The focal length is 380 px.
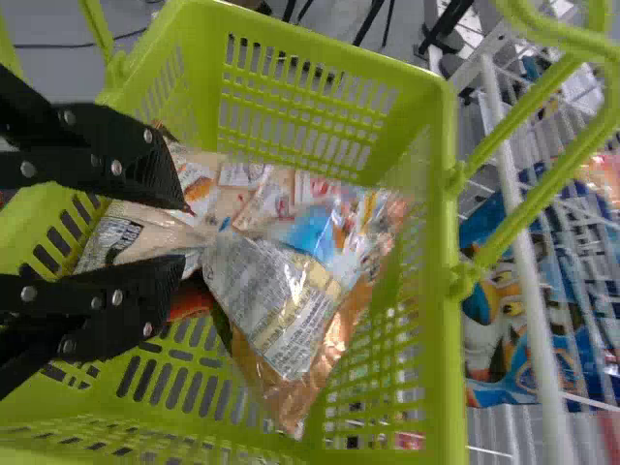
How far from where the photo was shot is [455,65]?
7.710 feet

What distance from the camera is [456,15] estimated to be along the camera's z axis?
91.70 inches

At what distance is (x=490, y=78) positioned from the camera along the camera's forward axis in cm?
37.5

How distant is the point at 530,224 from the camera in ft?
1.398

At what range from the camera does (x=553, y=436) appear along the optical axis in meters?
0.202

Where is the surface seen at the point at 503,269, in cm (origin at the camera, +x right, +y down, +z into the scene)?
(21.6, 4.5, 43.4)

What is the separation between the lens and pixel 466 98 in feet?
7.391

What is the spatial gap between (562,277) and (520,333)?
7.1cm

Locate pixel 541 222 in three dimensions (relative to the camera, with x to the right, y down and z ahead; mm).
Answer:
(249, -9, 416)

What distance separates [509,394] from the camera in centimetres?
41.2

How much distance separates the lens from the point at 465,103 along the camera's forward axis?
2252 mm

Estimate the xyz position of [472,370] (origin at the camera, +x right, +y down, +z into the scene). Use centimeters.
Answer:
(17.7, 15.8, 42.6)

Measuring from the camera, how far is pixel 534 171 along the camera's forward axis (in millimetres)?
444

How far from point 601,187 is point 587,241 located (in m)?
0.068
